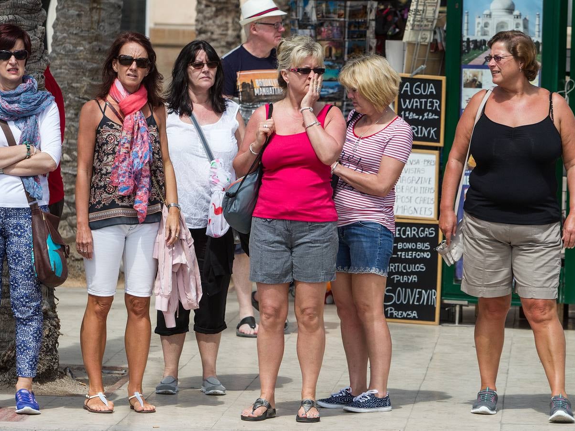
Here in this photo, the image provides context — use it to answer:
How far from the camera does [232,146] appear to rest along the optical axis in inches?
447

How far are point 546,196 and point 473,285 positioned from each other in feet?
2.15

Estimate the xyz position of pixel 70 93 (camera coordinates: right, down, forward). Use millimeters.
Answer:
(-2189, -1234, 19854)

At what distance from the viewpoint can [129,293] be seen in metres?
10.3

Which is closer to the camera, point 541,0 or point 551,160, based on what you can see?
point 551,160

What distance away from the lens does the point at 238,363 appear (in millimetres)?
12970

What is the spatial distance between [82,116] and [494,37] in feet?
7.19

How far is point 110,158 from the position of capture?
10114mm

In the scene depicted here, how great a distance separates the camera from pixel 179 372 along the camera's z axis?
12.4 m

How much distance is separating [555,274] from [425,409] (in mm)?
1100

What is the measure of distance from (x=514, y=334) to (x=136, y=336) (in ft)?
16.8

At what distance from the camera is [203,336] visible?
11.4m

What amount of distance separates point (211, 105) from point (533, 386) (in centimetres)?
259

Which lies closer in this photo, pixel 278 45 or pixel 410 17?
pixel 278 45

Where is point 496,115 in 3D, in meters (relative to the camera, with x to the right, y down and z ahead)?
(1.11, -0.53, 10.42)

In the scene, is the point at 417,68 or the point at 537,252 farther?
the point at 417,68

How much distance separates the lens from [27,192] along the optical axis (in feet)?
33.2

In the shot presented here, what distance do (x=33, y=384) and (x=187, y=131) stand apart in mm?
1725

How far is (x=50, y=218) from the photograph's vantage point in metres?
10.3

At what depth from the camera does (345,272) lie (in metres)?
10.4

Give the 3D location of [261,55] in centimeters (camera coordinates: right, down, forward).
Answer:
(-19, -116, 1428)
